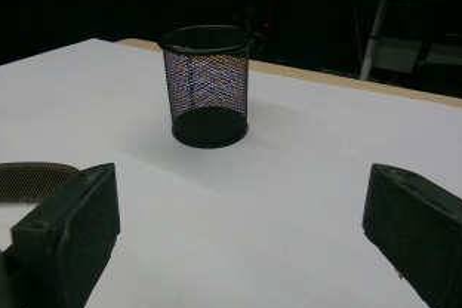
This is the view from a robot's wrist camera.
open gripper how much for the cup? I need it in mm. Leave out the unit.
76

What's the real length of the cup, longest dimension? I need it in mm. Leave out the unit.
124

